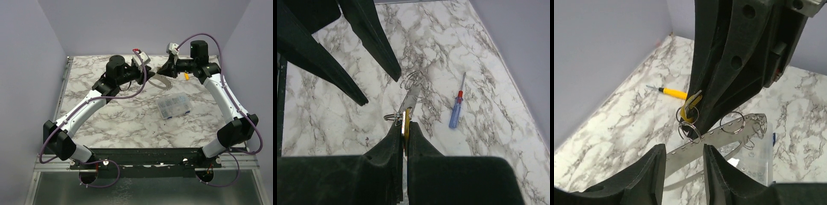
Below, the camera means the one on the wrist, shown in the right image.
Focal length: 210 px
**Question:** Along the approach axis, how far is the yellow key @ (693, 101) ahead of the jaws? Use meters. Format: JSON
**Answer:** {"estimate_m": 0.034}

